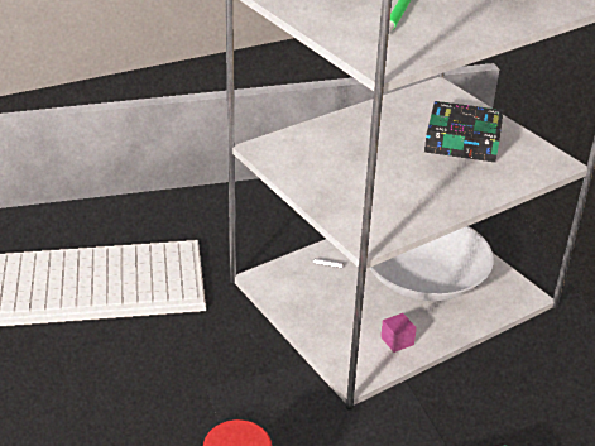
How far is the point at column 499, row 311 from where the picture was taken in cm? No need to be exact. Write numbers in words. One hundred nineteen centimetres
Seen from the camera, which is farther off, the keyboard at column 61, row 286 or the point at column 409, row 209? The keyboard at column 61, row 286
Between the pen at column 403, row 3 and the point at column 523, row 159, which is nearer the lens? The pen at column 403, row 3
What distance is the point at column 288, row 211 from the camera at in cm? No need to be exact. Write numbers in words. One hundred thirty-six centimetres
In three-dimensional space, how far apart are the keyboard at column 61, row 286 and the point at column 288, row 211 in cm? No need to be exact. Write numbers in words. Thirty-five centimetres
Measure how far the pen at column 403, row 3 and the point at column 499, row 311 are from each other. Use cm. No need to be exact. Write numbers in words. Forty-four centimetres
